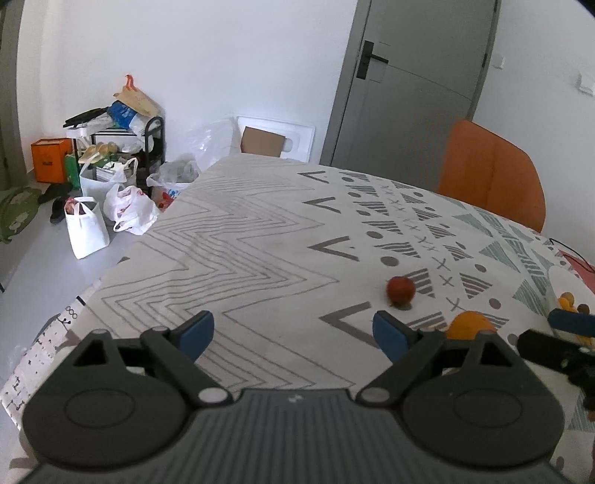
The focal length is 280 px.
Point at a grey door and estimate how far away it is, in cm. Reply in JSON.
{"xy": [409, 82], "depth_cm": 125.9}
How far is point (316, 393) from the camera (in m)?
0.06
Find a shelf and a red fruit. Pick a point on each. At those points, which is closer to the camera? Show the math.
Shelf: at (112, 156), depth ≈ 124.1 cm
Red fruit: at (401, 289), depth ≈ 20.0 cm
Comparison: 20.0 < 124.1
Closer to the camera: red fruit
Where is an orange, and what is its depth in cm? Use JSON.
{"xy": [470, 325], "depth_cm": 16.1}
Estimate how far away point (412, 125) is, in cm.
140.9
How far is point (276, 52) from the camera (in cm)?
121.2
